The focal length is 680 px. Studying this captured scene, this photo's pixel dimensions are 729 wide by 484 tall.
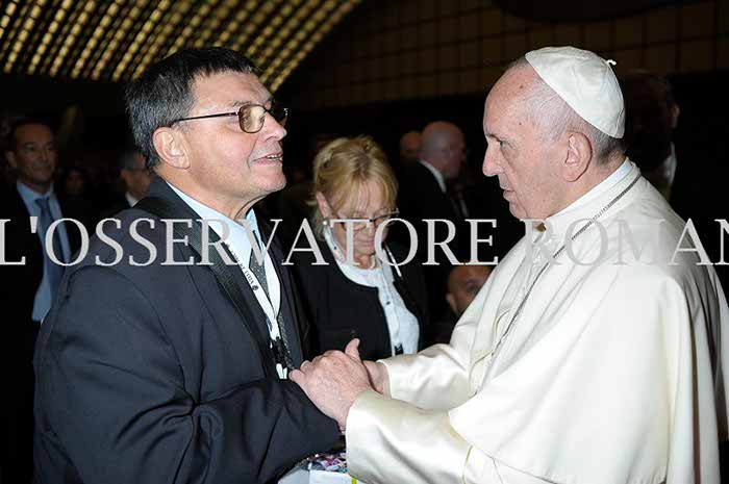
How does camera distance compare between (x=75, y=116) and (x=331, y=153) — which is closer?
(x=331, y=153)

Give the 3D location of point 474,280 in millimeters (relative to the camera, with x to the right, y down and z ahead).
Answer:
(660, 231, 4082)

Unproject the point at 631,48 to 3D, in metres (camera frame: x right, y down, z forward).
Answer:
(6.76, -4.90, 17.19)

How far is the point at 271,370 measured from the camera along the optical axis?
2.04m

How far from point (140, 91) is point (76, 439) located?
104 cm

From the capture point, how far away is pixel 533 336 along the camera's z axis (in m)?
2.00

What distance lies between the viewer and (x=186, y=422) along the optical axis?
168 cm

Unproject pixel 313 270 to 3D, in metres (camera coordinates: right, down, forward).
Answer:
(-0.24, 0.14, 3.28)

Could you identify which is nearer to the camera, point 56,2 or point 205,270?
point 205,270

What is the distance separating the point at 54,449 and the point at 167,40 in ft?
93.6

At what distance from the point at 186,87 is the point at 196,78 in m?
0.04

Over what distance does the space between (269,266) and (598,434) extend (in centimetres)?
117

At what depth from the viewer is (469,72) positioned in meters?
20.6

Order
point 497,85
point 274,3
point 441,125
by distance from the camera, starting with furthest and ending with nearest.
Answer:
1. point 274,3
2. point 441,125
3. point 497,85

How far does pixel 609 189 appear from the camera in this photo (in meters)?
2.10

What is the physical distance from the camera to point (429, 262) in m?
5.05

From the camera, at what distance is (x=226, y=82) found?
207 cm

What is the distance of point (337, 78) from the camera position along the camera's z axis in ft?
85.6

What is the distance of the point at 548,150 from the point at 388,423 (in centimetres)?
95

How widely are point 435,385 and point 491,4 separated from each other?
1909 cm

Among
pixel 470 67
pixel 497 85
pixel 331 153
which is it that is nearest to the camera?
pixel 497 85

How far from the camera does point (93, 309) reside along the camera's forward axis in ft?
5.52

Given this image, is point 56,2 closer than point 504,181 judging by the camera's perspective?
No
